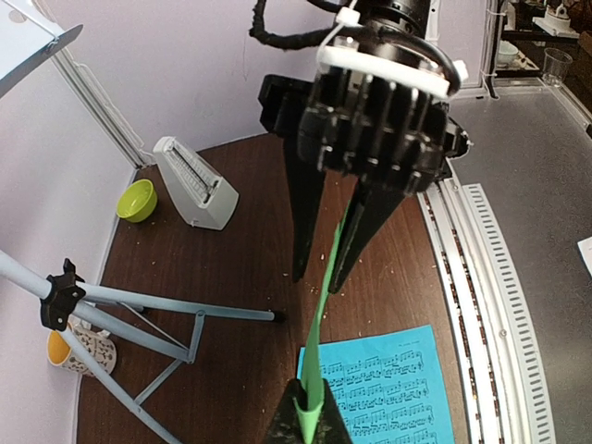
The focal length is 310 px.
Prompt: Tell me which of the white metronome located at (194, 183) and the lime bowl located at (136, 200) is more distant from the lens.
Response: the lime bowl

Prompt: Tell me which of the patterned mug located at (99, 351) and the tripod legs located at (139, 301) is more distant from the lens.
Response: the patterned mug

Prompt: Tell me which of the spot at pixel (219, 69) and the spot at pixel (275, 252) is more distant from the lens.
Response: the spot at pixel (219, 69)

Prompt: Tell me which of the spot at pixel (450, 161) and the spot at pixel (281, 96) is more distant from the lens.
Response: the spot at pixel (450, 161)

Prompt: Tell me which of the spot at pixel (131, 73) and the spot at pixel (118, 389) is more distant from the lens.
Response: the spot at pixel (131, 73)

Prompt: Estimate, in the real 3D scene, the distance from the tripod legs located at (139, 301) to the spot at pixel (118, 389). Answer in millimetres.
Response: 112 millimeters

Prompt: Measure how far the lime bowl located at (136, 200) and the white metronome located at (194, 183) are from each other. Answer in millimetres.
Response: 271 millimeters

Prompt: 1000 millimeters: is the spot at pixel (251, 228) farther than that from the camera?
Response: no

